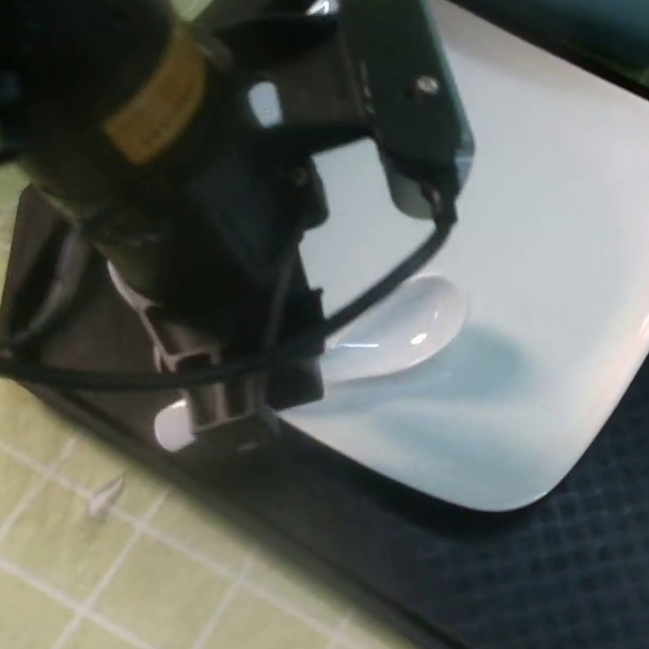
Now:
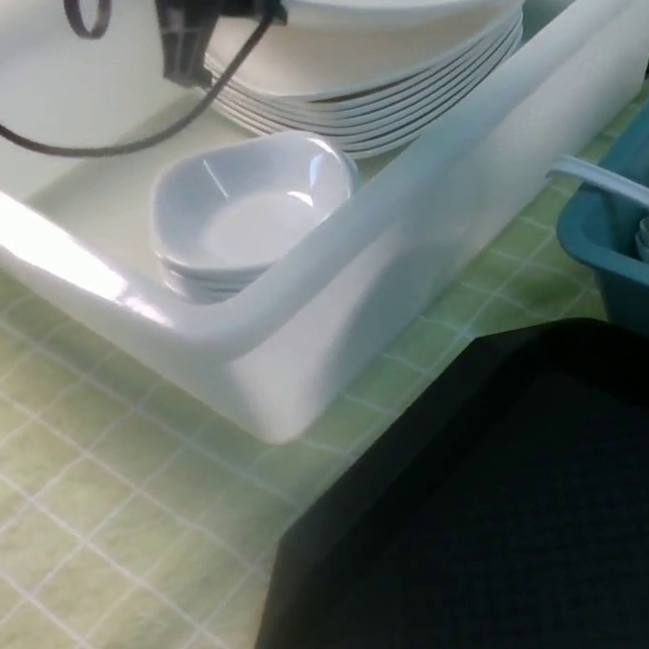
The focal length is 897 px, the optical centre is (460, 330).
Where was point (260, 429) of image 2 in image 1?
out of view
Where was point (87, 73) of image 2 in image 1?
out of view
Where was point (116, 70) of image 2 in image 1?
out of view
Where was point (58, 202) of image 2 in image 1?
out of view
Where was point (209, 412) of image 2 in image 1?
out of view
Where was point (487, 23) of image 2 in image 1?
out of view
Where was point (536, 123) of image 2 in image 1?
out of view
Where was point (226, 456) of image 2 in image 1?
out of view
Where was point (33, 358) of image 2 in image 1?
out of view
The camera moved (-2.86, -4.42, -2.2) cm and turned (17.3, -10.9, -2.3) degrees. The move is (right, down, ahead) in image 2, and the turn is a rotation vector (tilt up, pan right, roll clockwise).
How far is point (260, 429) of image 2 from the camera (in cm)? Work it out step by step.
Same point in image 1: out of view, so can't triangulate
Depth by eye ≈ 52.4 cm
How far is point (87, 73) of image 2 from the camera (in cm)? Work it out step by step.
Same point in image 1: out of view, so can't triangulate
Depth by eye ≈ 71.5 cm
